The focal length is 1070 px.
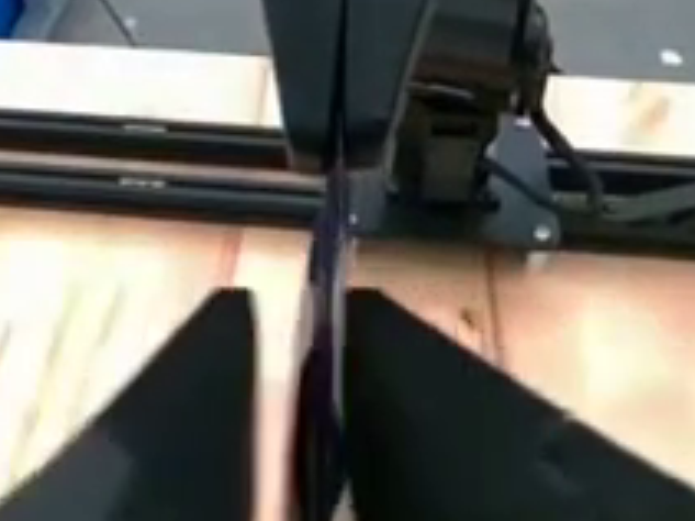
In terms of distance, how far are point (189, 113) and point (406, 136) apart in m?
0.169

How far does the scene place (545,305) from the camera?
60.1 centimetres

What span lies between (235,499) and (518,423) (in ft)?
0.067

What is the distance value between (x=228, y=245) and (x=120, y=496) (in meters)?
0.554

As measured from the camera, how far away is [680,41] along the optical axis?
246.9cm

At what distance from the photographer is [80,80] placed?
71.8cm

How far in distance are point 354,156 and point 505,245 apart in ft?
1.688

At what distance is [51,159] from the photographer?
64.3cm

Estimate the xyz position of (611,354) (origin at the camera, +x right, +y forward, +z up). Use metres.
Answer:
(0.133, 0.578, -0.047)

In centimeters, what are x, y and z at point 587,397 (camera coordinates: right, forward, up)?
(11.6, 55.6, -6.6)

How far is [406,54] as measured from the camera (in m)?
0.104

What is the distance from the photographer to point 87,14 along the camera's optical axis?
2.383m

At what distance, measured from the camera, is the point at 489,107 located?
1.899 feet

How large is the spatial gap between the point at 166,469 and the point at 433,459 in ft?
0.062

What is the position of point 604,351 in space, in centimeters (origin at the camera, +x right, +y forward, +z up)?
(13.0, 58.0, -4.5)

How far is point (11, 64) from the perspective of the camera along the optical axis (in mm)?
726

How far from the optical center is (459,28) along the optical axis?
0.531 meters
